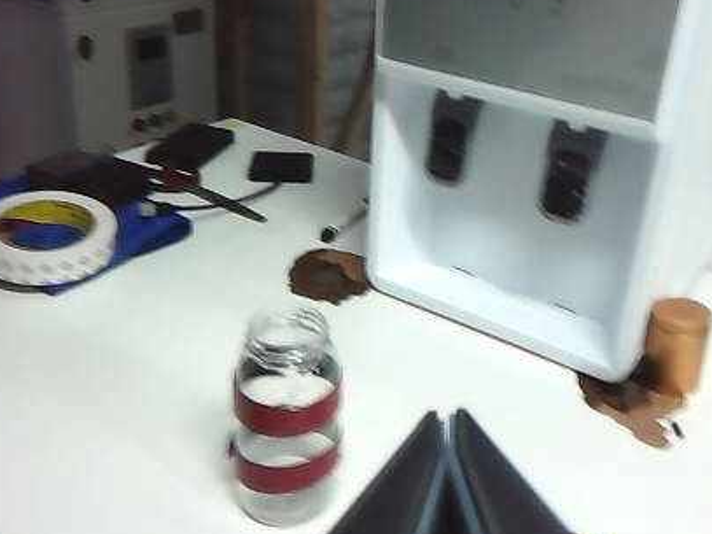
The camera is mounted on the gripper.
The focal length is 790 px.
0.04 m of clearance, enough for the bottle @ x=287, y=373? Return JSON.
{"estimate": false}
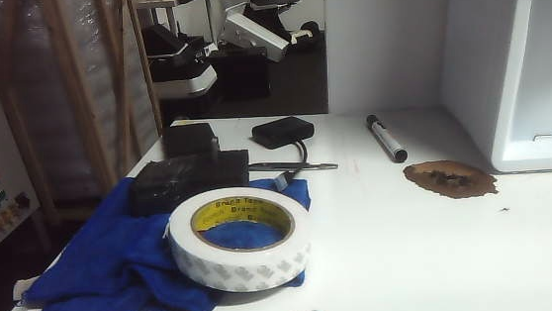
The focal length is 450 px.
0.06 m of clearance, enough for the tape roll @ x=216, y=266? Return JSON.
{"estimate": false}
